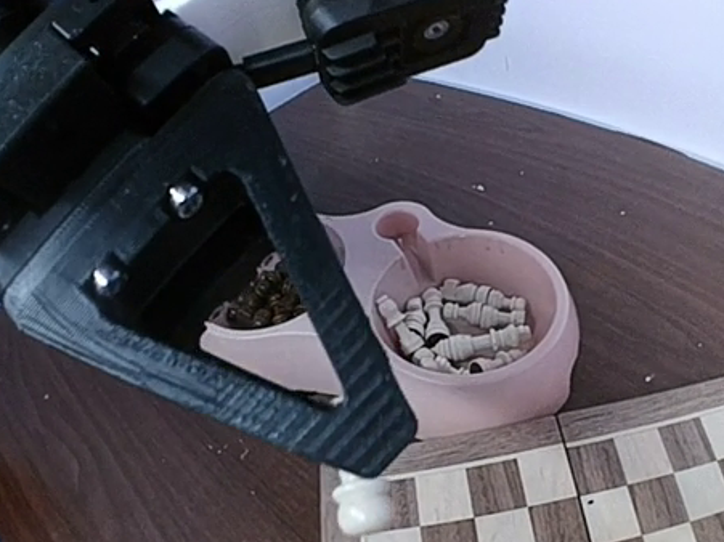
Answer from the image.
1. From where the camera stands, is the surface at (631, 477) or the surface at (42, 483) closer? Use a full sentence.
Of the surface at (631, 477) and the surface at (42, 483), the lower depth value goes to the surface at (631, 477).
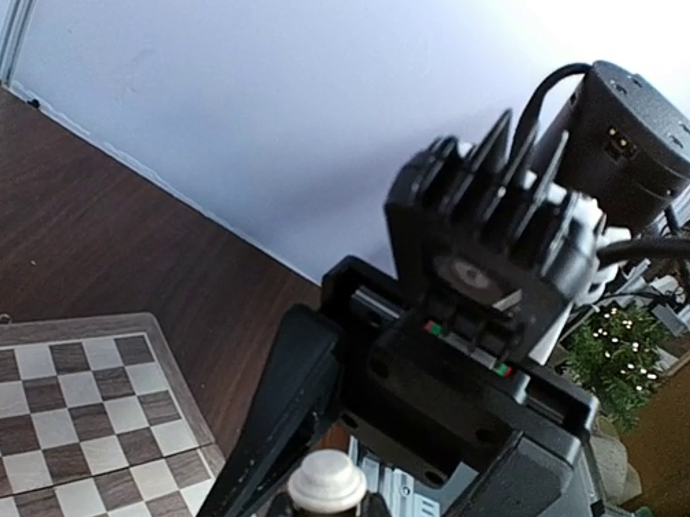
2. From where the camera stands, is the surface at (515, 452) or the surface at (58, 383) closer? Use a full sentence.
Of the surface at (515, 452) and the surface at (58, 383), the lower depth value goes to the surface at (515, 452).
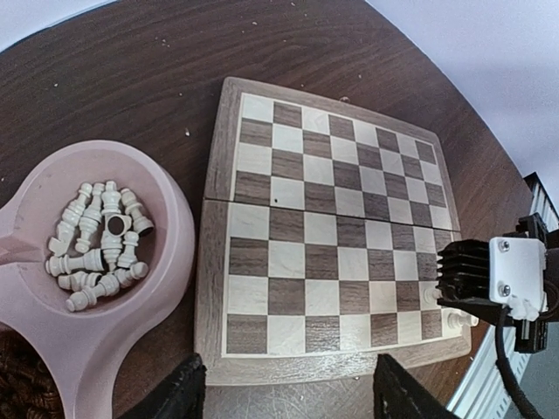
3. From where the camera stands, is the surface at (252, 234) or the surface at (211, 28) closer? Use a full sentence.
Of the surface at (252, 234) and the surface at (211, 28), the lower depth value goes to the surface at (252, 234).
